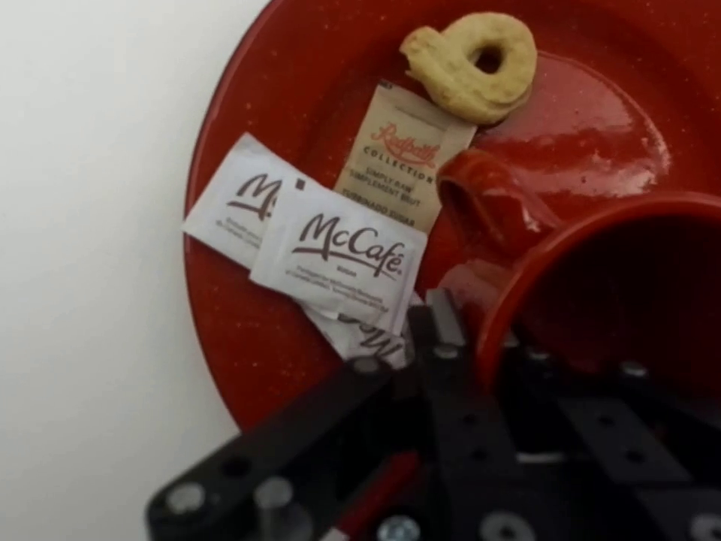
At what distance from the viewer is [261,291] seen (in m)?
0.20

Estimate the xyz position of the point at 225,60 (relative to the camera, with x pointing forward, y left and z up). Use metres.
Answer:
(0.211, 0.052, 0.080)

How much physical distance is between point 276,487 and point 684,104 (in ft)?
0.75

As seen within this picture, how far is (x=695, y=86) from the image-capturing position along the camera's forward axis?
226mm

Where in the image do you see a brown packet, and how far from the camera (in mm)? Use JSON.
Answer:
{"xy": [399, 153], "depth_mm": 215}

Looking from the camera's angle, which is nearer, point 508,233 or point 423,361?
point 423,361

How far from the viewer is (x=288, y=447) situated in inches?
3.75

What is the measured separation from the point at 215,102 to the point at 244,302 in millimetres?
71

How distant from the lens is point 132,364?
20.8 cm

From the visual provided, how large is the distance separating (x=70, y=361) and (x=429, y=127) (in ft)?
0.53

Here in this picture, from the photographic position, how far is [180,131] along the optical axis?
0.686ft

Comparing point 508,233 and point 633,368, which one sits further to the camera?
point 508,233

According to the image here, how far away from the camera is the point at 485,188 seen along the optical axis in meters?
0.16

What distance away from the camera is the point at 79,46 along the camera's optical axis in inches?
8.04

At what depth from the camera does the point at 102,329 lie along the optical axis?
207 mm

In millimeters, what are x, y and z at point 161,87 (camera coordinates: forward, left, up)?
(208, 75, 69)

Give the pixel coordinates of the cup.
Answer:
(663, 300)

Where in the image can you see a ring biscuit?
[479, 67]

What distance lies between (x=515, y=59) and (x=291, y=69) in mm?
85

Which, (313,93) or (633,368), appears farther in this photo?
(313,93)

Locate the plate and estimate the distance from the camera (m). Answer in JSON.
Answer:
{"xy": [227, 324], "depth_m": 0.198}
